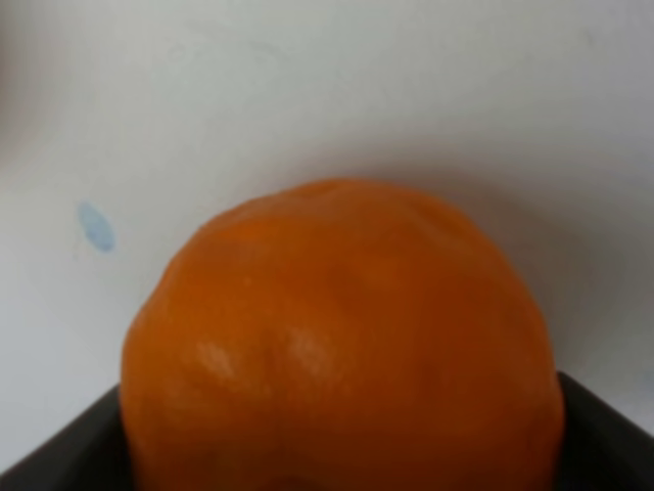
So how far away from us is the spot at pixel (110, 261) in this picture, in centimeters? A rough figure will do. Answer: 14cm
whether the spot at pixel (22, 333) is farther from the viewer than the spot at pixel (332, 323)
Reply YES or NO. Answer: YES
The spot at pixel (604, 299) closer than the spot at pixel (569, 462)? Reply YES or NO. Answer: NO
